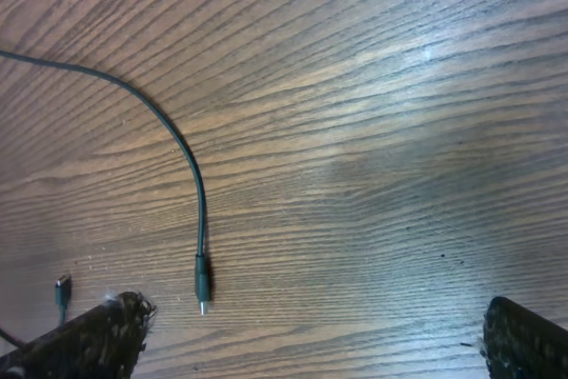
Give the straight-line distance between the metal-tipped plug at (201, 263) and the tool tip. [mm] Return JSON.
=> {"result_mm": 185}
